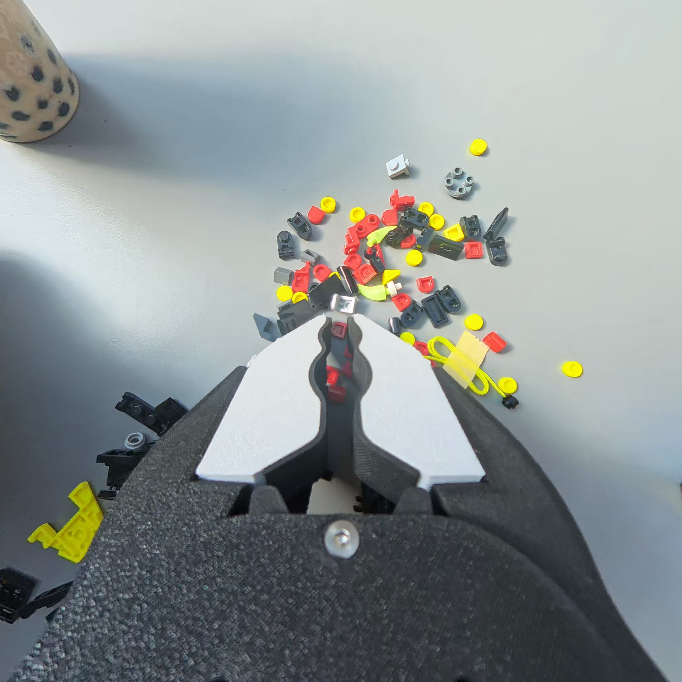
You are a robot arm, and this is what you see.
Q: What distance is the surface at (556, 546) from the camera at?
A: Approximately 52 mm.
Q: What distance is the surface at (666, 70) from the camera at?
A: Approximately 170 mm.
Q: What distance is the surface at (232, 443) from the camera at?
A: Approximately 69 mm.
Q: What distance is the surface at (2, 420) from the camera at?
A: Approximately 137 mm.
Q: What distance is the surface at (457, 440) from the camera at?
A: Approximately 71 mm.
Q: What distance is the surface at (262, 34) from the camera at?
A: Approximately 165 mm.
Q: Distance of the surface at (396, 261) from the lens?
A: I'd estimate 152 mm.
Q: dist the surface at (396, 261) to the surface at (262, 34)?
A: My estimate is 154 mm.
